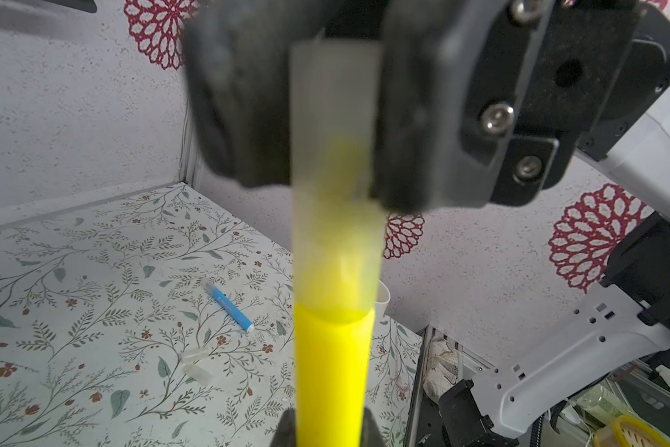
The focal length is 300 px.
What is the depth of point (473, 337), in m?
0.710
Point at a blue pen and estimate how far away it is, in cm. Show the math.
Pixel: (231, 307)
Endpoints: (205, 283), (252, 330)
Size in the image = sqrt((252 - 205)^2 + (330 - 283)^2) = 66 px
Physical size: about 11.9 cm
Depth = focal length * physical size / size in the image = 300 * 11.9 / 66 = 54.1 cm
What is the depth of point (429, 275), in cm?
69.9
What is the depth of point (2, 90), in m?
0.438
